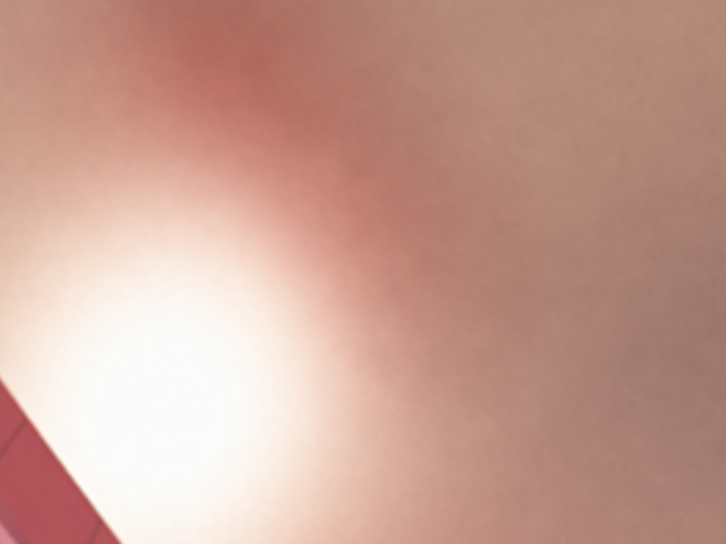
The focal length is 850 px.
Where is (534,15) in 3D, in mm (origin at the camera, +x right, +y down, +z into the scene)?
(204, -311, 1026)

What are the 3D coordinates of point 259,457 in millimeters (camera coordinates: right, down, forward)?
(-150, 261, 1216)

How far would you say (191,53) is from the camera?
1032 millimetres

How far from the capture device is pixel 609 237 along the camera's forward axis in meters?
1.12

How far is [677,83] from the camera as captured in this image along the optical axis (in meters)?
1.06

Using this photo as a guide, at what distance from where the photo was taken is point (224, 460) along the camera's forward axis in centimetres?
121.7

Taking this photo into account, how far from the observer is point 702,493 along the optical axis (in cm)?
124.0

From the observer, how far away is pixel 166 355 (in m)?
1.16

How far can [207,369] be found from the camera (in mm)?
1172

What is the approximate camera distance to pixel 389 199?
43.20 inches

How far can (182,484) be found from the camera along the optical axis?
4.034 ft
